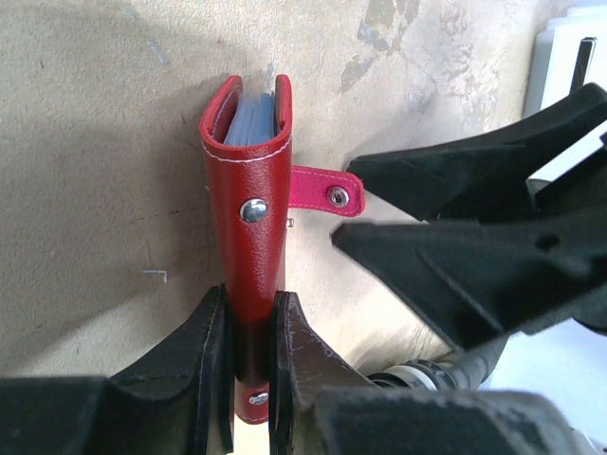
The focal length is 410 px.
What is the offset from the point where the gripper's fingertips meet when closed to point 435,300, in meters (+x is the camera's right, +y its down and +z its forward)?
(0.075, 0.007, 0.036)

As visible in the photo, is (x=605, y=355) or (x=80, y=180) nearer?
(x=80, y=180)

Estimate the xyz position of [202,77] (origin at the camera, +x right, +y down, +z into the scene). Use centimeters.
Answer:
(-3.7, -5.4, 14.5)

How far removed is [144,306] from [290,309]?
0.215ft

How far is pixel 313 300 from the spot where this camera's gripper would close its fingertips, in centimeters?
9.9

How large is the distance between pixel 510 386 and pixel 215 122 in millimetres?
927

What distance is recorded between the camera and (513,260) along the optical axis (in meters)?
0.158

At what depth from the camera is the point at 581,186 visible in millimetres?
191

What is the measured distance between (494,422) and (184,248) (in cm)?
14.0

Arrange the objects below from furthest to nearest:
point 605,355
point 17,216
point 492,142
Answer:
point 605,355, point 492,142, point 17,216

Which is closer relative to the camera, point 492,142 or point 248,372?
point 248,372

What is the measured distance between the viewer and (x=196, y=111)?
0.146m

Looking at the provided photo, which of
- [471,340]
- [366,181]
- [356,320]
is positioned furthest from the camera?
[356,320]

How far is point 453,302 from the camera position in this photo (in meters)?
0.180

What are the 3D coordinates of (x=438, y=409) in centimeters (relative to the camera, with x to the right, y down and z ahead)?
(1.1, 1.4, 3.2)

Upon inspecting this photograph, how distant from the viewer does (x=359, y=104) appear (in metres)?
0.229

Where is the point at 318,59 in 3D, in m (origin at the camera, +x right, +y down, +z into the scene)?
(0.007, -0.079, 0.191)

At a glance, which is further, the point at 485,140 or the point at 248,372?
the point at 485,140

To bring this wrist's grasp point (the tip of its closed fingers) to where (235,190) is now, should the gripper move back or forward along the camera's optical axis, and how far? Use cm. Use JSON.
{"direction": "back", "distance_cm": 5.3}

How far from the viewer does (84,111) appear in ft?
0.379

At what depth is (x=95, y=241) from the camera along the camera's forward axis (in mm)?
127

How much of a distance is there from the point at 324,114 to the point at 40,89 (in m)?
0.131

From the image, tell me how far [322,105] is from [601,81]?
1.491 ft

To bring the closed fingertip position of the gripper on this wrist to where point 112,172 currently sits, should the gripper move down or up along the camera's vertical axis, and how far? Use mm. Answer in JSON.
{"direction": "up", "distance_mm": 43}

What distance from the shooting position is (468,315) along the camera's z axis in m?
0.180

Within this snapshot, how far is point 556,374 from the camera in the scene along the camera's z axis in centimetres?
78.9

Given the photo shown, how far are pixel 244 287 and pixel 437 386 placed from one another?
276 millimetres
